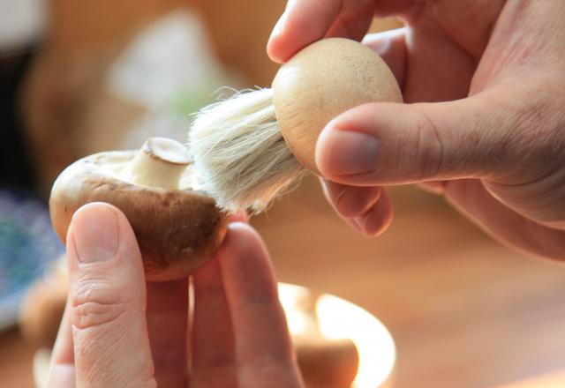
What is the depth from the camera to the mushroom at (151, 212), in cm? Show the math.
Edge pixels: (55, 178), (217, 250)
True size parallel to the image plane ≈ 5.1 cm
Size in the image = √((217 − 55)² + (250 − 178)²) = 177 px
Focal length ≈ 1220 px
Depth = focal length × true size / size in the image = 1220 × 5.1 / 177 = 35.2 cm
